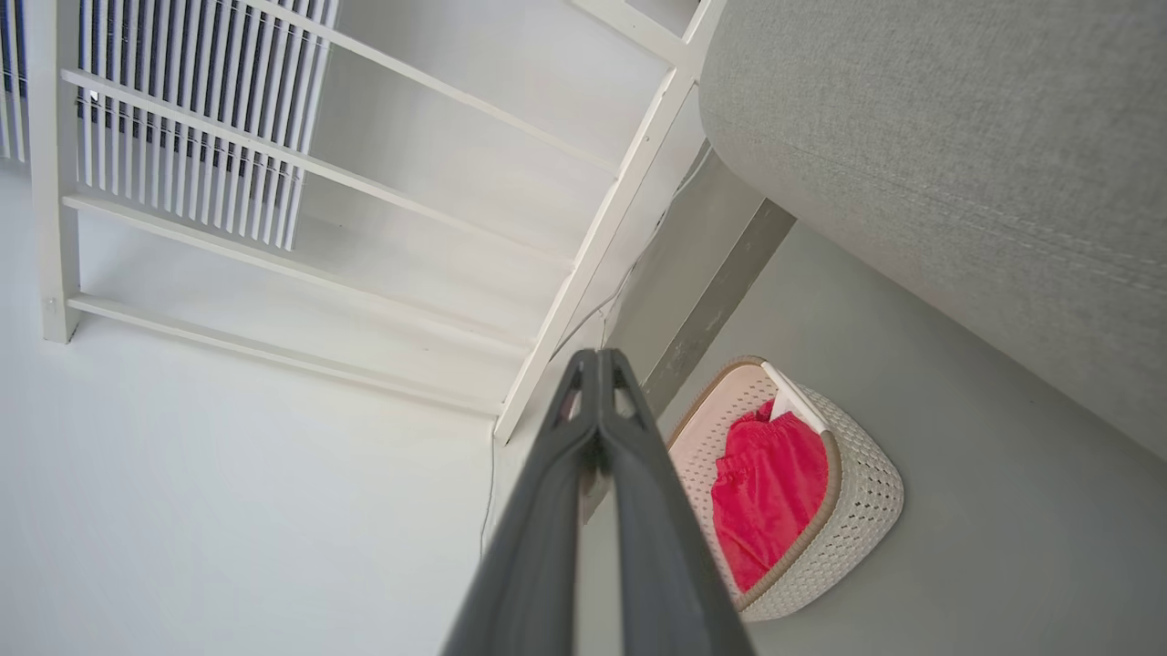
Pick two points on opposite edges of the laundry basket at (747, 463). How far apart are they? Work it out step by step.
True span ≈ 23.6 cm
Opposite edges: (693, 404), (846, 571)
Span in pixels = √((846 - 693)² + (571 - 404)²) = 226 px
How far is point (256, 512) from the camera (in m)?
0.83
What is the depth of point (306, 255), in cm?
95.5
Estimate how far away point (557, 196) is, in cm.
102.5
